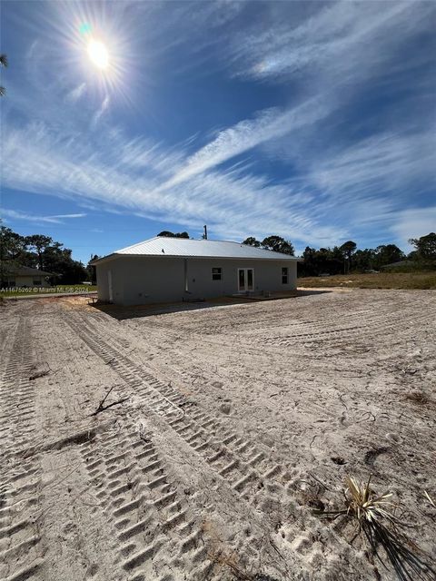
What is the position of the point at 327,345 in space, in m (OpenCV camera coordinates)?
(2.44, 1.22, 6.05)

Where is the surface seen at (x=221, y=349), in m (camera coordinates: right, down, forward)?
(0.07, 1.30, 5.93)

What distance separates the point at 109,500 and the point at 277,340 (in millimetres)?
5082

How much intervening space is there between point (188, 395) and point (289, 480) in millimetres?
1824

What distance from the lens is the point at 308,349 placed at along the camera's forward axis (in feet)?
18.9

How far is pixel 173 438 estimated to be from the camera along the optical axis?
2.75 m

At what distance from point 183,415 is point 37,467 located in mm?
1421

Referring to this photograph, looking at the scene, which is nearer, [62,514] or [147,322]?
[62,514]

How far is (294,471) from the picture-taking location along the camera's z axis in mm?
2242

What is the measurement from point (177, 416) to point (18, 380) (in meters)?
3.00

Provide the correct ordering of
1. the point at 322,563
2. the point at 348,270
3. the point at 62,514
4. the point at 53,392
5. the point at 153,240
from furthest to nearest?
the point at 348,270
the point at 153,240
the point at 53,392
the point at 62,514
the point at 322,563

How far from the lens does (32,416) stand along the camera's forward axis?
3258 mm

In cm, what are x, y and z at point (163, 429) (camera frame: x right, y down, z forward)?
(-58, 148, 289)

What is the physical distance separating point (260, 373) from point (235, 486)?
7.87 ft

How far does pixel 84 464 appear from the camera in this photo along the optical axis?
2.39 m

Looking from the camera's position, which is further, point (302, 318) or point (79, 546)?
point (302, 318)

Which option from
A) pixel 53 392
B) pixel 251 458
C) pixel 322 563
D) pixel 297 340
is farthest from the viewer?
pixel 297 340

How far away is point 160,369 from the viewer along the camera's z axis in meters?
4.76

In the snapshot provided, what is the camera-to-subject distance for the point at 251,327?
831 cm

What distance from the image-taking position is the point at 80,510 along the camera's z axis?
1.93 m

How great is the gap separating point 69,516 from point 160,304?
42.7 ft

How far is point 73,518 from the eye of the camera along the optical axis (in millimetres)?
1862
